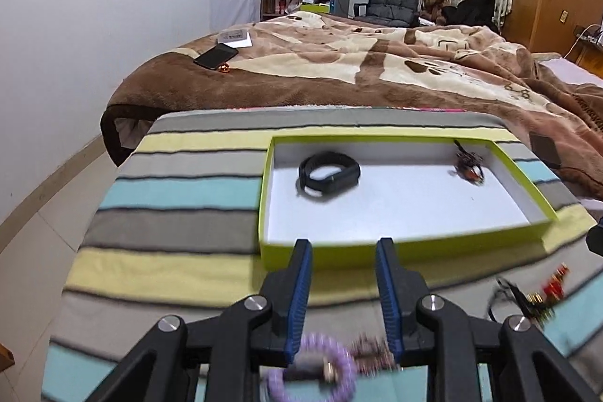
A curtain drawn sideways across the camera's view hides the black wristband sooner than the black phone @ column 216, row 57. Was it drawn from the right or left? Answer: right
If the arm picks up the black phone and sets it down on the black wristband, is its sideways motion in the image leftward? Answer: no
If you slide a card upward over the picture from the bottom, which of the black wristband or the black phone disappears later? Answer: the black phone
